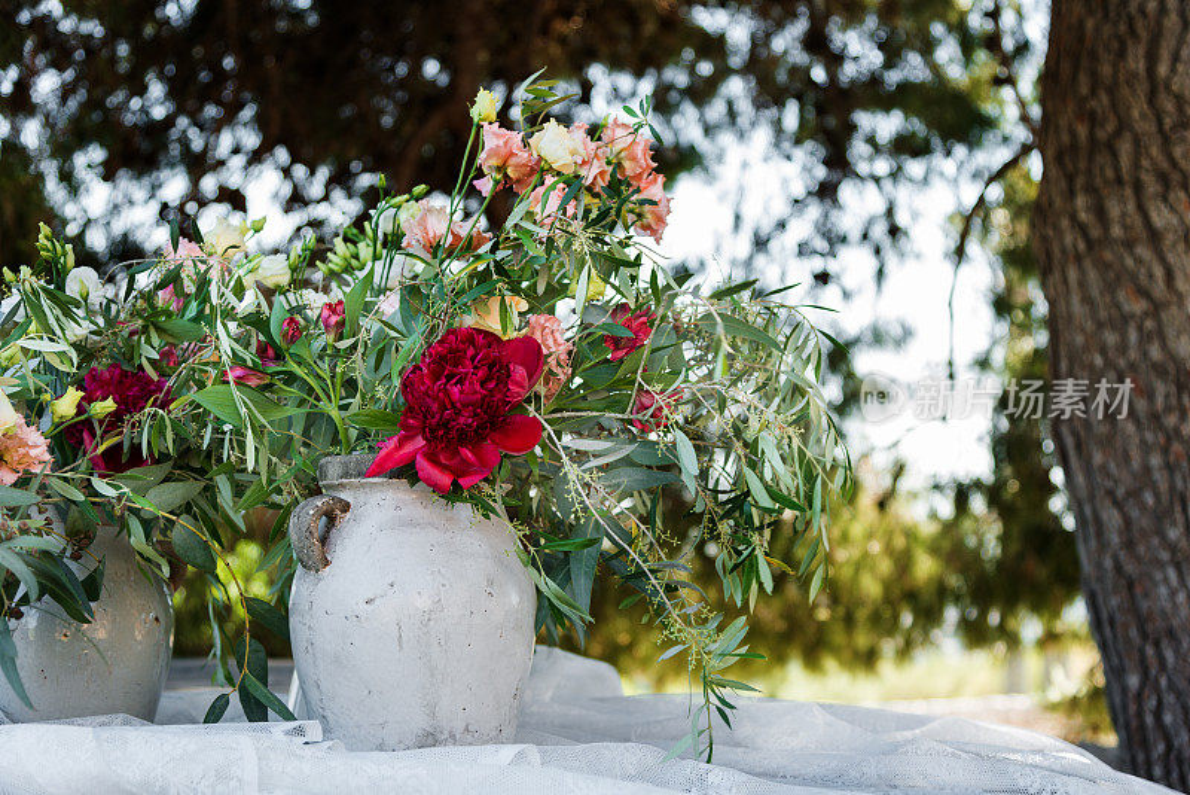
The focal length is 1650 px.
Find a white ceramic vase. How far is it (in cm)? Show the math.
Position in the image: (408, 614)
Opposite edges: (333, 459), (467, 742)
Size in pixels = √((467 − 333)² + (742 − 459)²) = 313 px
Actual size ≈ 21.1 cm
Distance from the camera = focal length × actual size / size in pixels = 1650 × 21.1 / 313 = 111.2 cm
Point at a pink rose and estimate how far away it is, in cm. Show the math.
Position in the image: (552, 353)
Opposite edges: (545, 314), (557, 393)
Size in pixels = √((557 − 545)² + (393 − 314)²) = 80 px
Actual size ≈ 5.4 cm
Distance from the camera = focal length × actual size / size in pixels = 1650 × 5.4 / 80 = 111.4 cm
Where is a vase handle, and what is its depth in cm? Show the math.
Position in the image: (310, 529)
Opposite edges: (302, 566), (327, 495)
Size in pixels = √((327 − 302)² + (566 − 495)²) = 75 px
Actual size ≈ 5.1 cm
Distance from the camera = focal length × actual size / size in pixels = 1650 × 5.1 / 75 = 112.2 cm
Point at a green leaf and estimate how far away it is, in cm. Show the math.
Position in the image: (637, 478)
Opposite edges: (603, 480), (679, 478)
Size in pixels = √((679 − 603)² + (480 − 478)²) = 76 px
Actual size ≈ 5.2 cm
Distance from the camera = focal length × actual size / size in pixels = 1650 × 5.2 / 76 = 112.9 cm
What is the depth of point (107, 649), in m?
1.208
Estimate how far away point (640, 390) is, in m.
1.148
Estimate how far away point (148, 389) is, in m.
1.184
